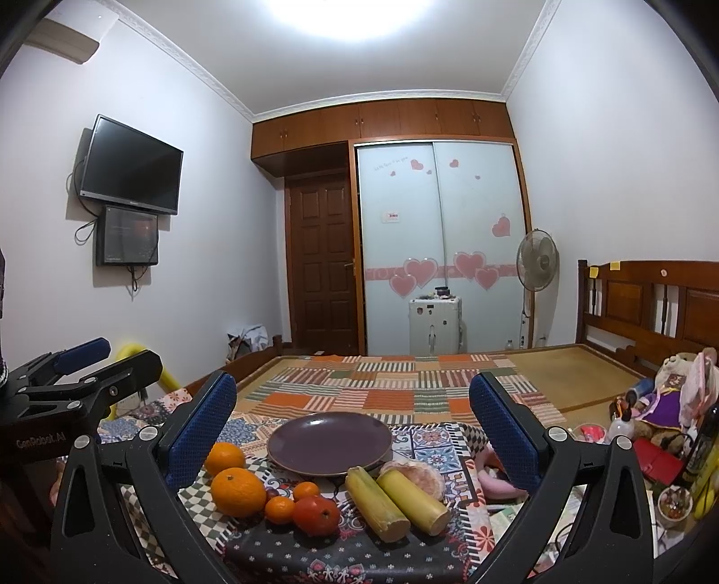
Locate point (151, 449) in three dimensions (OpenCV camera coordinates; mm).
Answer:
(-58, 44, 56)

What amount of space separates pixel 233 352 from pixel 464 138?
2693 mm

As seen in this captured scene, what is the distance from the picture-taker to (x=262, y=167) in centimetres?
268.1

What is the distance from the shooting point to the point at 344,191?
2911 mm

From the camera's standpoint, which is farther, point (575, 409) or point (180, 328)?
point (180, 328)

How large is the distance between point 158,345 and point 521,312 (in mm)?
2708

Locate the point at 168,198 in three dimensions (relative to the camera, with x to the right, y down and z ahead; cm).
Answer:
(-109.5, -59.8, 132.4)

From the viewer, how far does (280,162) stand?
102.42 inches

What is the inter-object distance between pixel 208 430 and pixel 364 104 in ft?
9.239

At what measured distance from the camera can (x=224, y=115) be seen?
1.901 m

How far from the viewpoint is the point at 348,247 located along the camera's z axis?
294.2 centimetres

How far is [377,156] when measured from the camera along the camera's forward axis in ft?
7.422

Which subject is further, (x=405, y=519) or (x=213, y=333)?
(x=213, y=333)

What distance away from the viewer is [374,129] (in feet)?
7.168

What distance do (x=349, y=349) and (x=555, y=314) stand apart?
209.7 cm

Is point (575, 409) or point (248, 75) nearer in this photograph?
point (575, 409)

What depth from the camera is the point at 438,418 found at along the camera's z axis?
799 mm
